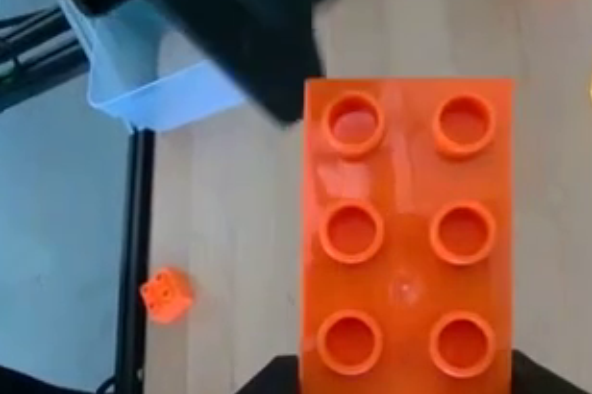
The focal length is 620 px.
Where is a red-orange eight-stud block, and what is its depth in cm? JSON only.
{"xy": [410, 291], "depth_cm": 9.3}
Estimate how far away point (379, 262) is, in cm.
9.4
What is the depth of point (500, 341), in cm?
9.3
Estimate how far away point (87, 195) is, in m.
1.951
